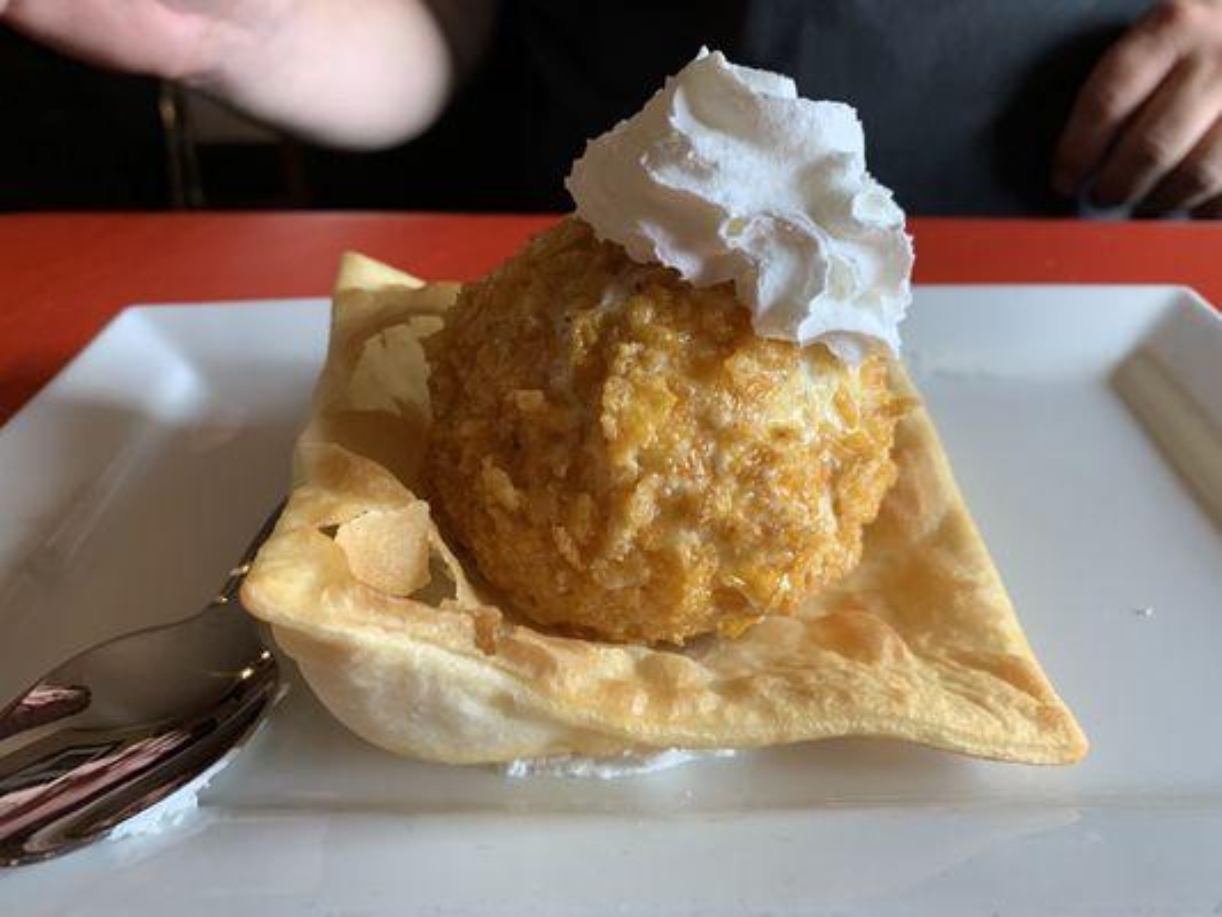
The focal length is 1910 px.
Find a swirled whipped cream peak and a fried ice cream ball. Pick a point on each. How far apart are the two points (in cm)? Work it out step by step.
Swirled whipped cream peak: at (755, 202), depth ≈ 33.3 cm
Fried ice cream ball: at (647, 448), depth ≈ 31.9 cm
Gap across the image ≈ 4.7 cm
Depth gap = 33.3 - 31.9 = 1.4 cm
Total distance = sqrt(gap across the image^2 + depth gap^2) = sqrt(4.7^2 + 1.4^2) = 4.9 cm
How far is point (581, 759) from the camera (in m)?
0.318
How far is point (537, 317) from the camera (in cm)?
33.9
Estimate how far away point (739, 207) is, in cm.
33.0
